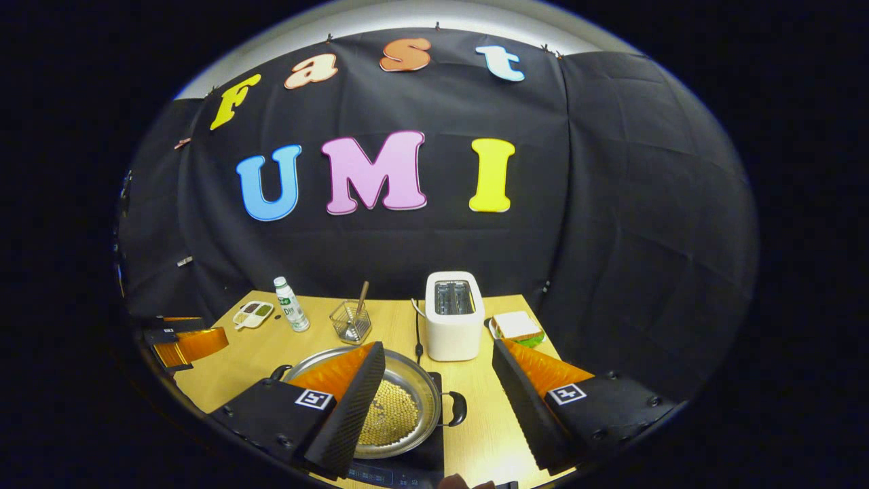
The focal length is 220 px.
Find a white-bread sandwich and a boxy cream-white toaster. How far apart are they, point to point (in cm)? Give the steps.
White-bread sandwich: at (514, 324), depth ≈ 51.6 cm
Boxy cream-white toaster: at (453, 299), depth ≈ 48.5 cm
Offset in the image plane ≈ 18.8 cm
Depth offset = 51.6 - 48.5 = 3.1 cm
Straight-line distance = √(offset in the image plane² + depth offset²) = √(18.8² + 3.1²) = 19.1 cm
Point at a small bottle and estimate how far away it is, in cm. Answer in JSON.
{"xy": [297, 318], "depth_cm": 54.3}
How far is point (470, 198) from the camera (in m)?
0.797
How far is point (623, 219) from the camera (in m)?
0.600
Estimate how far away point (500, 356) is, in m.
0.119
